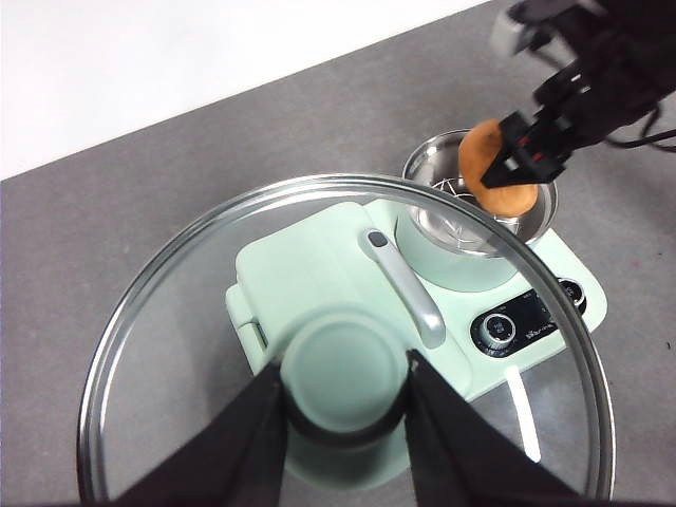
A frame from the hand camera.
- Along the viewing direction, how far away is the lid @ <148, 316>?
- 16.1 centimeters.
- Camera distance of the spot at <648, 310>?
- 57.2 centimeters.
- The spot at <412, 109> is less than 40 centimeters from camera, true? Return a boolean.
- False
